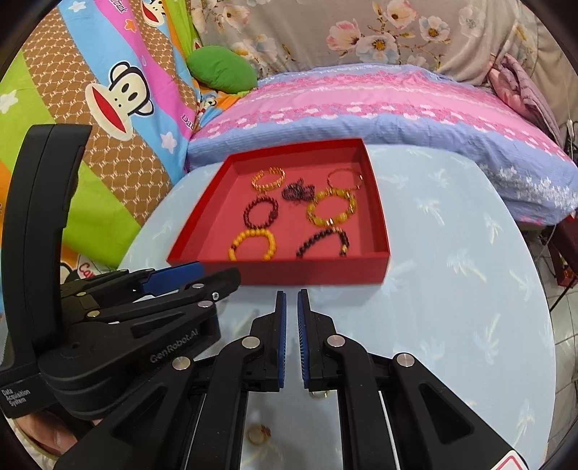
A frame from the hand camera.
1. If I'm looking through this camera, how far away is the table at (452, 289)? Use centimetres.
About 18.5 centimetres from the camera.
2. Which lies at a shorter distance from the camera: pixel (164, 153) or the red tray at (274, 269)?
The red tray at (274, 269).
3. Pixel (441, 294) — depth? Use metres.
Around 0.186 metres.
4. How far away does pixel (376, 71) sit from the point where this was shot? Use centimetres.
It's about 75.0 centimetres away.
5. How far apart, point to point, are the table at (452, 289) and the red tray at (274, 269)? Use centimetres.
Straight line: 18.7 centimetres.
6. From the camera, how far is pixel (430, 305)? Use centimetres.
Somewhere near 18.4 centimetres.
